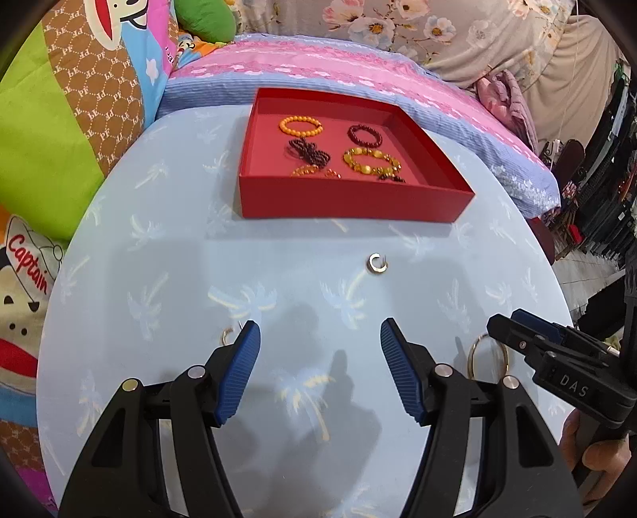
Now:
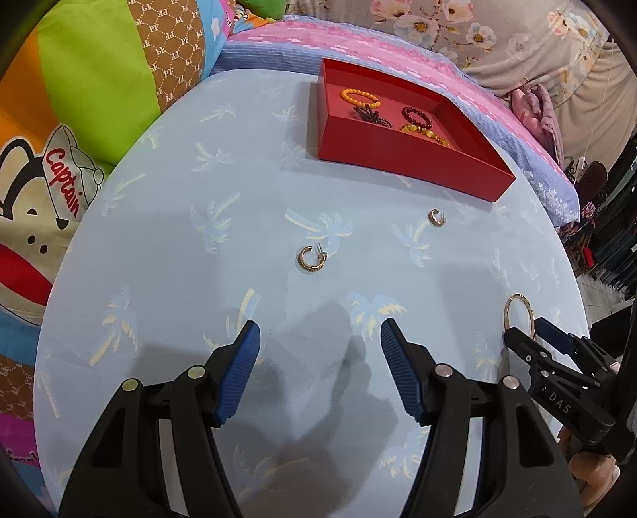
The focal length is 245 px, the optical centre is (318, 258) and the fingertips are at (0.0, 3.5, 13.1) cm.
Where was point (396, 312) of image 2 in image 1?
[324, 383]
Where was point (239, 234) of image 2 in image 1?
[169, 320]
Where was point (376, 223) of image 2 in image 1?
[303, 286]
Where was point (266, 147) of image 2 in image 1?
[193, 212]
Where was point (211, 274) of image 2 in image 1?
[149, 360]
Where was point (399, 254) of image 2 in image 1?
[328, 318]
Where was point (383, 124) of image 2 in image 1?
[320, 157]
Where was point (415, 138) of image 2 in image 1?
[347, 182]
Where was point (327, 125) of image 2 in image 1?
[243, 188]
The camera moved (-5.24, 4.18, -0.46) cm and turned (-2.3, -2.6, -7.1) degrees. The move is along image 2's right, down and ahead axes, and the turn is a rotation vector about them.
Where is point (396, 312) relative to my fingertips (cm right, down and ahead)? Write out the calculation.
In image 1: (324, 383)
Lens distortion: small
With the camera's turn undone = (324, 383) rotated by (2.3, 2.6, 7.1) degrees = (320, 371)
Shift in x = 320 - 396 = -76 px
Pixels from centre = 320 - 318 = 2 px
Depth = (focal length · move right - pixels from centre · move ahead) / shift = (245 · (-5.24) - 2 · (-0.46)) / (-76) = (-1283.8 - (-0.92)) / (-76) = -1282.88 / (-76) = 16.9 cm
Right of the camera ≈ 5.7 cm
Down from the camera ≈ 3.9 cm
From the fingertips = (right, down, depth) - fingertips = (5.7, 3.9, 16.9) - (0.0, 3.5, 13.1) = (5.7, 0.4, 3.8) cm
Between the fingers? no
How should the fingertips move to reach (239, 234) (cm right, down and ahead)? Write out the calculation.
In image 1: (169, 320)
Lens distortion: too large to triangulate
Estimated depth ≈ 16.4 cm
Right of the camera ≈ -5.5 cm
Down from the camera ≈ -1.7 cm
From the fingertips = (right, down, depth) - fingertips = (-5.5, -1.7, 16.4) - (0.0, 3.5, 13.1) = (-5.5, -5.2, 3.3) cm
Between the fingers? no
